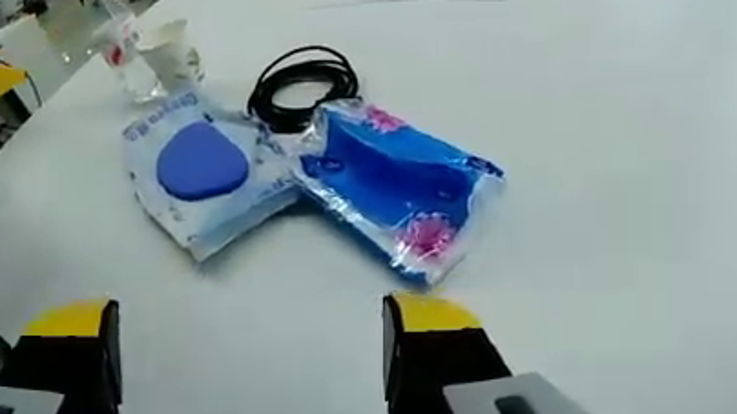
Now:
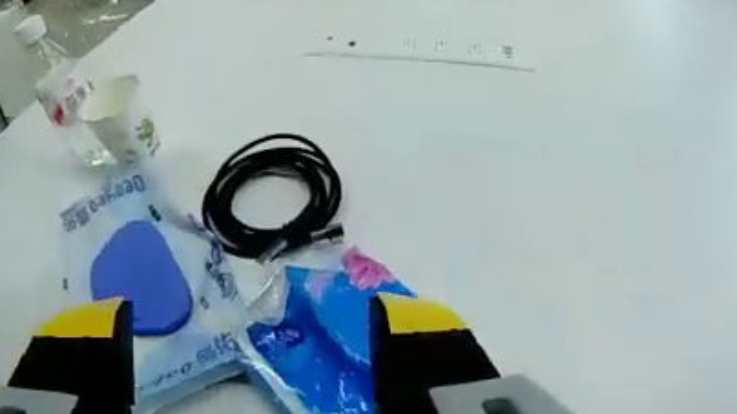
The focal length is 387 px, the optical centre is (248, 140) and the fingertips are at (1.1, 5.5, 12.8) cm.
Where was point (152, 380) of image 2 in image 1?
[221, 223]
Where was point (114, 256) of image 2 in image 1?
[176, 149]
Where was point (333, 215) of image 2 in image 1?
[353, 93]
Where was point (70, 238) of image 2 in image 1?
[133, 145]
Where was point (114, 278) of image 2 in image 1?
[177, 164]
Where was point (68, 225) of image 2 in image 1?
[130, 137]
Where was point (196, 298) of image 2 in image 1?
[251, 161]
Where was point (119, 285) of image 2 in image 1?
[182, 168]
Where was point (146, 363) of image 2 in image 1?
[213, 217]
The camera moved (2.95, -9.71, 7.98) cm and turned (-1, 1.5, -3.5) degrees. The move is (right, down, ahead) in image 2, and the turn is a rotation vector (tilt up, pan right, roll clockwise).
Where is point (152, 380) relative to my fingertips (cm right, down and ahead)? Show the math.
In image 1: (221, 223)
Lens distortion: too large to triangulate
Depth by eye ≈ 20.2 cm
Right of the camera ≈ -6.0 cm
Down from the camera ≈ 15.0 cm
From the fingertips = (right, down, depth) − fingertips = (-6.0, 15.0, 20.2) − (1.1, 5.5, 12.8) = (-7.1, 9.5, 7.4) cm
If I closed now, would that point be between the fingertips? no
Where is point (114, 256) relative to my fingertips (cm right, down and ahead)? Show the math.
In image 1: (176, 149)
Lens distortion: too large to triangulate
Depth by eye ≈ 29.2 cm
Right of the camera ≈ -10.9 cm
Down from the camera ≈ 9.4 cm
From the fingertips = (right, down, depth) − fingertips = (-10.9, 9.4, 29.2) − (1.1, 5.5, 12.8) = (-12.0, 3.9, 16.4) cm
If I closed now, would that point be between the fingertips? no
